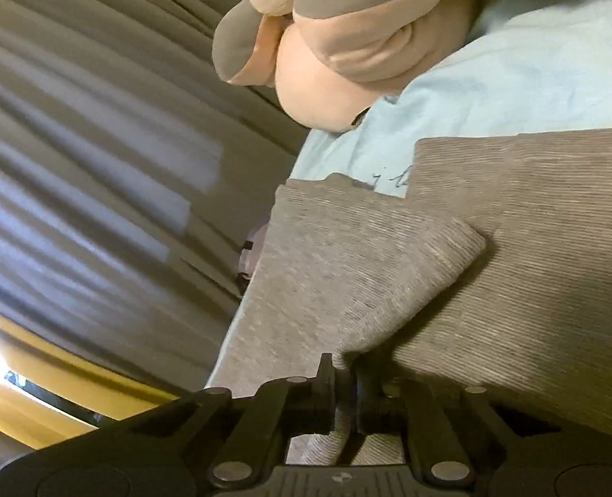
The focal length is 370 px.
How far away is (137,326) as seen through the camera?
0.948 meters

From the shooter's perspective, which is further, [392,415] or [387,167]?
[387,167]

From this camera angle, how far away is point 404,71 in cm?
21.5

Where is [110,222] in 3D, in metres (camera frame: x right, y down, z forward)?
(-0.544, -0.081, 0.924)

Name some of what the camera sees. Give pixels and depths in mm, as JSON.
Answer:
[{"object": "pale blue bedsheet", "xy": [535, 70], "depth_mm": 137}]

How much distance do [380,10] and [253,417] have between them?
0.666 ft

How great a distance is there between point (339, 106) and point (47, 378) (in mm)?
1000

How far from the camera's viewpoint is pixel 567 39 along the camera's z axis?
0.411 feet

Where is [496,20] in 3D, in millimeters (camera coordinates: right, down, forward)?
(123, -159, 191)

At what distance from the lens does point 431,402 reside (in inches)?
3.07

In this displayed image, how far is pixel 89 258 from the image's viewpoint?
0.893m

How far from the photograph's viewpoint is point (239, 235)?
1.083 m

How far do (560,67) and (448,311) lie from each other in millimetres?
127

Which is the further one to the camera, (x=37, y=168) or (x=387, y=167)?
(x=37, y=168)

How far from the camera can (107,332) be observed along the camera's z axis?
3.028ft

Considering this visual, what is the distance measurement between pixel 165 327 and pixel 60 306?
32.9 cm

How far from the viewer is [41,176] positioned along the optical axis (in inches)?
32.34

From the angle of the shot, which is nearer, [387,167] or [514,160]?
[514,160]
